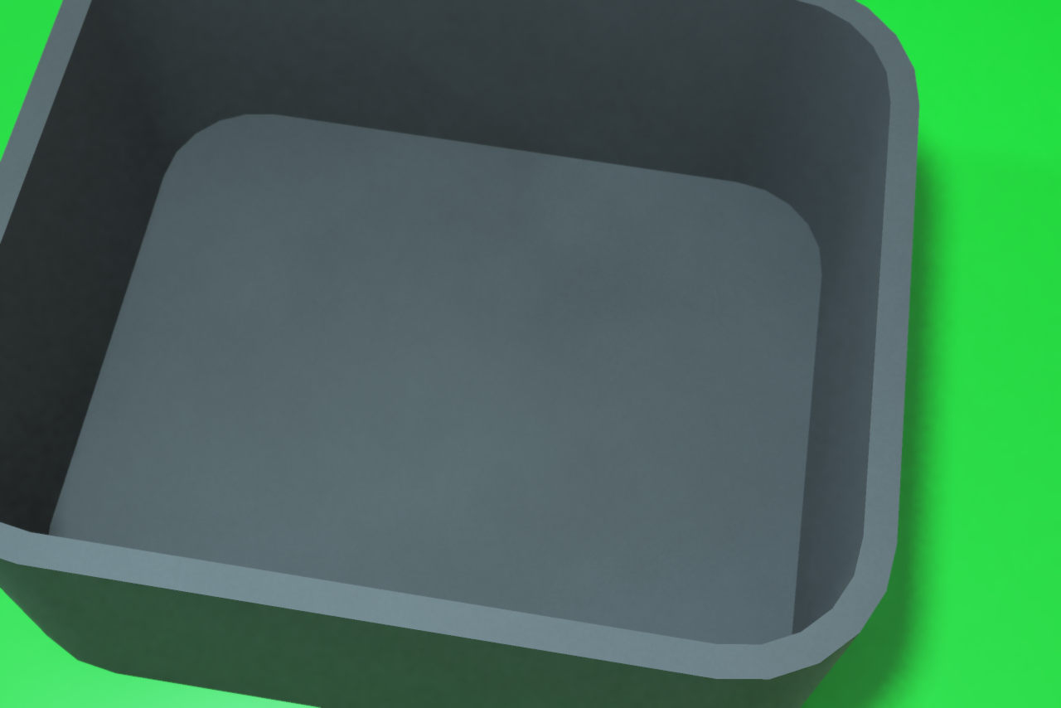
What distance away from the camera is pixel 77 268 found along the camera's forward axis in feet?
1.08

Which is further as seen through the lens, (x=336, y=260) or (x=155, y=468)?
(x=336, y=260)

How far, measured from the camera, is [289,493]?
0.34 meters

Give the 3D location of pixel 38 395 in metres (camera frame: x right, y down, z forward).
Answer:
(-0.106, 0.009, 0.318)

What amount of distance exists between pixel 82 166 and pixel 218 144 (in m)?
0.07

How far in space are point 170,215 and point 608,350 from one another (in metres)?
0.12

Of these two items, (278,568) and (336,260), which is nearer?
(278,568)

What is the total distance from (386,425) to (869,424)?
12.3 centimetres

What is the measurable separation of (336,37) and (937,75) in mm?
165

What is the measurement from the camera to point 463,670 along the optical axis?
0.898ft

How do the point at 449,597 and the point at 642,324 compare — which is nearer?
the point at 449,597

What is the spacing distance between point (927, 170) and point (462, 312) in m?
0.13

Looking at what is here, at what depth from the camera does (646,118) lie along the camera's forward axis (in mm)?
364

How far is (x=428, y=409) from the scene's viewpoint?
1.154 ft

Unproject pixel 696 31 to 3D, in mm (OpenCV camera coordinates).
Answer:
(37, -73, 333)

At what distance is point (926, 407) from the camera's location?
0.36 m

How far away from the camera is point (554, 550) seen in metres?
0.34

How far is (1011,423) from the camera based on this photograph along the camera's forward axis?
14.04 inches

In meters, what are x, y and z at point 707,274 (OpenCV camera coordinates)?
(0.044, -0.020, 0.370)

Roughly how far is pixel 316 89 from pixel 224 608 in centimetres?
16.0

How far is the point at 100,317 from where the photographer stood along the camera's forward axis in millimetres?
349
